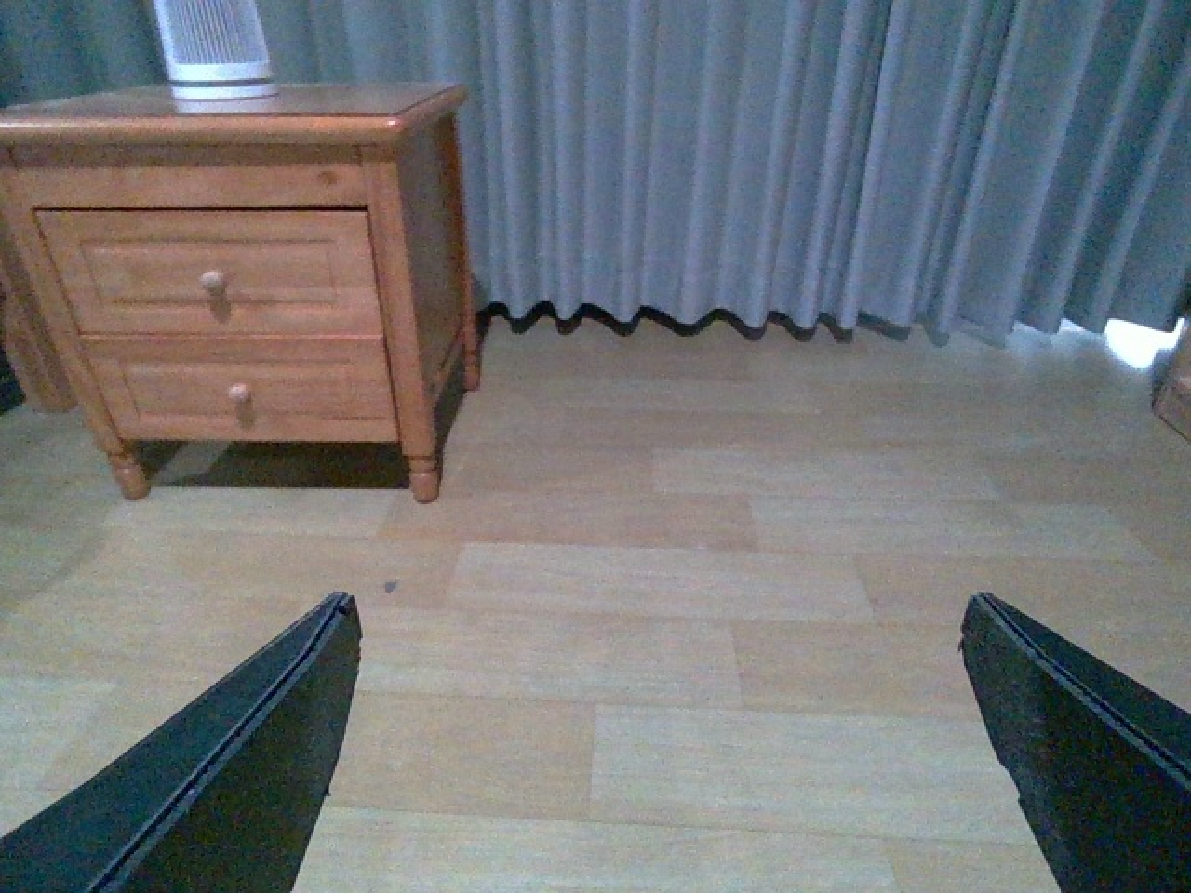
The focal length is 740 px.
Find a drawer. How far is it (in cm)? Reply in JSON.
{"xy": [138, 270], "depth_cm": 80.5}
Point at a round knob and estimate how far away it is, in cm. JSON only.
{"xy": [213, 279], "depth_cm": 80.2}
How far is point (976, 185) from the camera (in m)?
1.127
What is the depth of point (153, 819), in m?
0.063
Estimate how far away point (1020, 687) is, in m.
0.088
